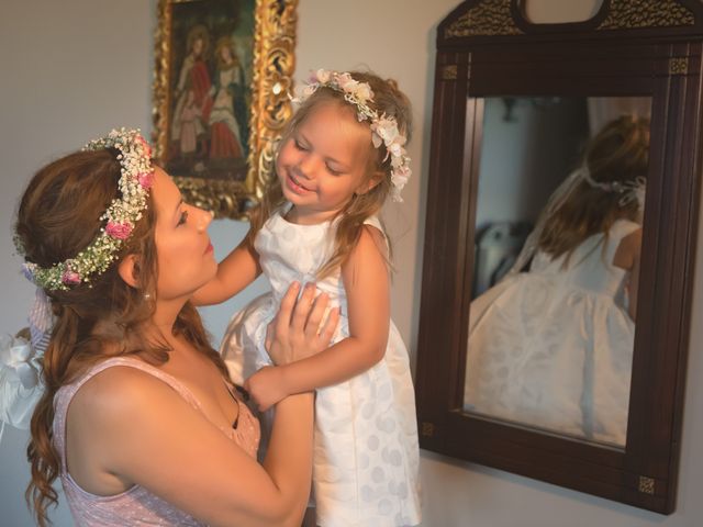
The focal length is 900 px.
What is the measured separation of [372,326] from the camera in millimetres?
1641

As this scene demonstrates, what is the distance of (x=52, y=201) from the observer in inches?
55.6

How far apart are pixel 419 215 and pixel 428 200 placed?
84mm

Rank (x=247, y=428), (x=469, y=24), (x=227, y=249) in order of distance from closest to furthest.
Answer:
(x=247, y=428) < (x=469, y=24) < (x=227, y=249)

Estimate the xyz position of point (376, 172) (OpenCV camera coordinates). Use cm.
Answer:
(5, -17, 171)

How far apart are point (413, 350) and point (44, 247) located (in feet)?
3.26

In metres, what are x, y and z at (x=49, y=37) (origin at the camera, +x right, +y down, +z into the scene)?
(-1.02, -0.77, 3.04)

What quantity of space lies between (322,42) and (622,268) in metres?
0.97

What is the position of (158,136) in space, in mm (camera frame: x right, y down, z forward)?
(-577, -379, 2678)

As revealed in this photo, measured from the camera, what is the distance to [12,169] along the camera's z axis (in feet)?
10.5

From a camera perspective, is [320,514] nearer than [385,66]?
Yes

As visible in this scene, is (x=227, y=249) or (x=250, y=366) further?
(x=227, y=249)

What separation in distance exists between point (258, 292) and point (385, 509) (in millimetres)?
920

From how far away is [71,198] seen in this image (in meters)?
1.41

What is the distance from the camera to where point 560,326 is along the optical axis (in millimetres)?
1915

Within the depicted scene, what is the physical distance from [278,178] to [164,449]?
0.65 meters

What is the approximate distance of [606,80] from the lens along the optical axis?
1803mm

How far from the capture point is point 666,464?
1772 millimetres

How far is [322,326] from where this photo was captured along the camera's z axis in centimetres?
166

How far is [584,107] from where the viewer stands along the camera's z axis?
1847 mm

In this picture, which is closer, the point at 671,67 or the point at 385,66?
the point at 671,67

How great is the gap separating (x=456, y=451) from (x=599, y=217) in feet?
2.06

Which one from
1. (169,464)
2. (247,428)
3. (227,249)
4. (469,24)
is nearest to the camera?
(169,464)
